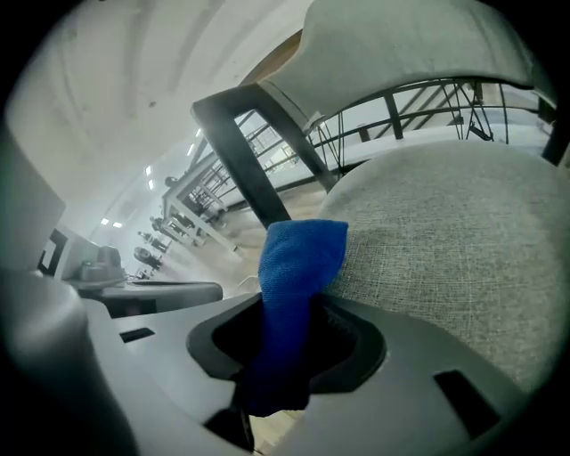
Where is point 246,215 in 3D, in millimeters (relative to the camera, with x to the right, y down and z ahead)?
(-498, -144, 1670)

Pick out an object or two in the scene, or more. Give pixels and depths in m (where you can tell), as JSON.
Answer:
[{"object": "blue cloth", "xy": [295, 277], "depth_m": 0.088}, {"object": "seat", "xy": [444, 240]}]

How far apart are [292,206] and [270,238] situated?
1.020 m

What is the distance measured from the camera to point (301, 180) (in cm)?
121.3

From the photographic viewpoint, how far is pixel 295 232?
0.105m

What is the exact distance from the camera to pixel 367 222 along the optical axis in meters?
0.120

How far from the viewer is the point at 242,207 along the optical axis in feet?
6.325

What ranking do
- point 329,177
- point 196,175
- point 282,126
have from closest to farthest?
point 282,126
point 329,177
point 196,175

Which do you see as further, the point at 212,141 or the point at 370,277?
the point at 212,141

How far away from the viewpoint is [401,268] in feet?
0.250

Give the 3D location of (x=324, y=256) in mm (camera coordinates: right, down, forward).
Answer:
(28, 21, 95)

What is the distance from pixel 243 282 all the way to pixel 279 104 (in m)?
0.972

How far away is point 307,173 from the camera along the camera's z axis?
1186 millimetres

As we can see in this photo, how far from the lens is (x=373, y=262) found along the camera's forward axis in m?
0.092

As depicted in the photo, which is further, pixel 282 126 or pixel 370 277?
pixel 282 126

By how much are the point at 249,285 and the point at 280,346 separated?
859 millimetres

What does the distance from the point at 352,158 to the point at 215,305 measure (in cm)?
112.3

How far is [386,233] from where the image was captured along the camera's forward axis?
0.100 meters
